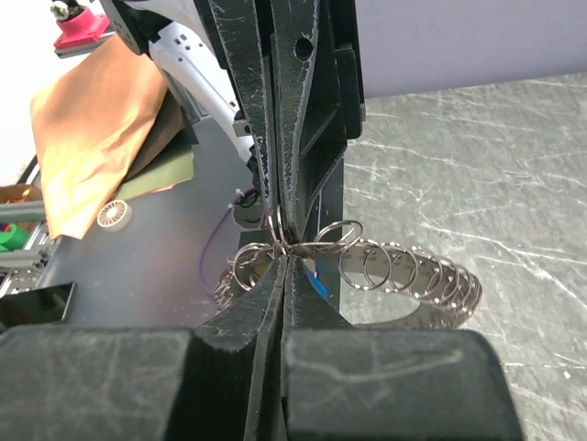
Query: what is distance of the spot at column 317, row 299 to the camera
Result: About 97mm
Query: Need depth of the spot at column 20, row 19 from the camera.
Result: About 1118mm
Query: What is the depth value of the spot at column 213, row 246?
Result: About 597mm
